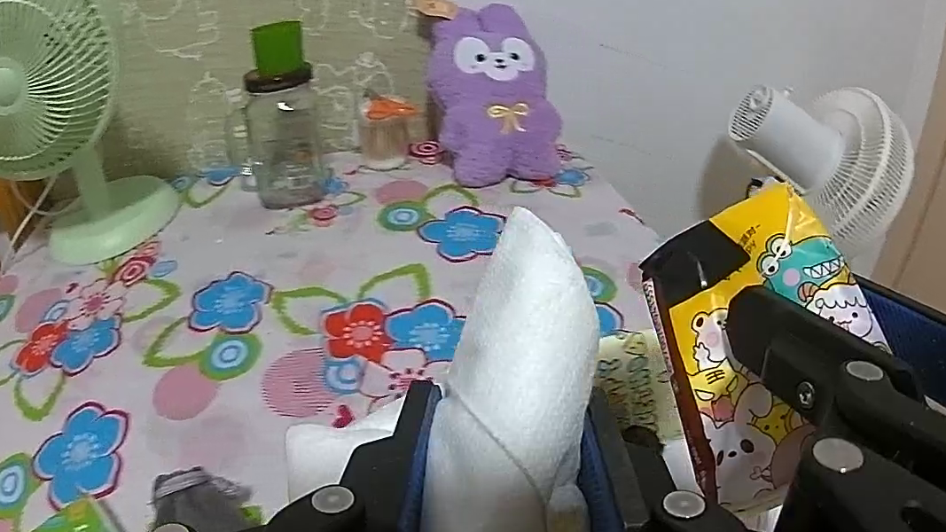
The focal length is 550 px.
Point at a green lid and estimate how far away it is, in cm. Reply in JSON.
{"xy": [277, 44], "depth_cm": 46.3}
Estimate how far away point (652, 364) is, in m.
0.252
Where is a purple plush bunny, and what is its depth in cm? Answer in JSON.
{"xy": [484, 68], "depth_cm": 56.8}
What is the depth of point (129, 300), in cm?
40.6
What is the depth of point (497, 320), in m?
0.099
